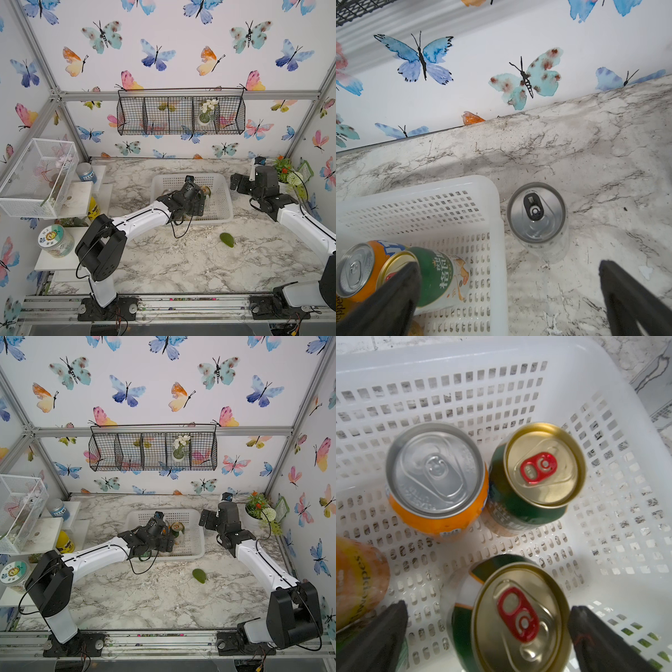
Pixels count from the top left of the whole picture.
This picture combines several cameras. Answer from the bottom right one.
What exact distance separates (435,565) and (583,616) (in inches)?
6.00

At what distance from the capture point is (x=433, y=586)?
0.617 feet

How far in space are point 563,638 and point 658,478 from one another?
13.3cm

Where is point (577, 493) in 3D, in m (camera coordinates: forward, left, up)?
(0.118, -0.043, 0.006)

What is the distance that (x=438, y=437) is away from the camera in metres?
0.104

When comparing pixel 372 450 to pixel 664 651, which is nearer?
pixel 664 651

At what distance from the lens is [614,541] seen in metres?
0.199

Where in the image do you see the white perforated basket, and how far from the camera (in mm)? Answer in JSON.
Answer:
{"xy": [419, 361], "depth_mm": 136}

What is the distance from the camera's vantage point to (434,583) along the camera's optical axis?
0.189 metres

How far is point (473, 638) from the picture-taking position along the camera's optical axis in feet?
0.287

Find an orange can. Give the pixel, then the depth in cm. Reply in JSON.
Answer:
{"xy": [437, 475], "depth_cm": 9.9}

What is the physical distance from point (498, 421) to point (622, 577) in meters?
0.199

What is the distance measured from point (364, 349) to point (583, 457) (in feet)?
1.047

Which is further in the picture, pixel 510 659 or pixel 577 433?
pixel 577 433

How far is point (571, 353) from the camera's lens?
6.87 inches

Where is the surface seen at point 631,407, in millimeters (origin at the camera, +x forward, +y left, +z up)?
(167, -104, 75)

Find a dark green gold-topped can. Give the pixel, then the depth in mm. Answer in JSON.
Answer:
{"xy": [518, 624], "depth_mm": 94}

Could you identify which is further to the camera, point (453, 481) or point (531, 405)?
point (531, 405)

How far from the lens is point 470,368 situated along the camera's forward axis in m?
0.154

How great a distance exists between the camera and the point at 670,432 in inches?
13.11
